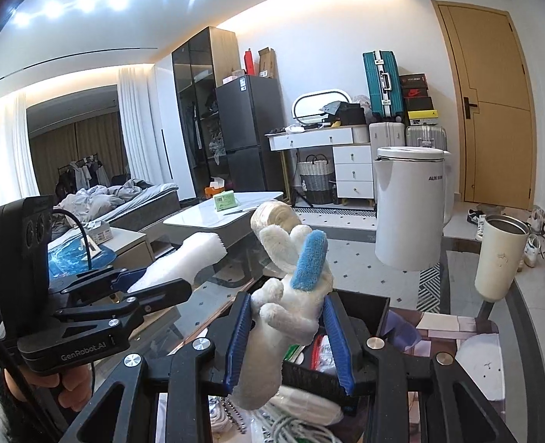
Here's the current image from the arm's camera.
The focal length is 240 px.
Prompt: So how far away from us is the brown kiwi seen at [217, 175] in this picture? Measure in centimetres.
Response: This photo doesn't show any brown kiwi.

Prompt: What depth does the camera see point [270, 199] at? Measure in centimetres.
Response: I'd say 138.5 centimeters.

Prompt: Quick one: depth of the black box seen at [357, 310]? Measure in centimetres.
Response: 25.9 centimeters from the camera.

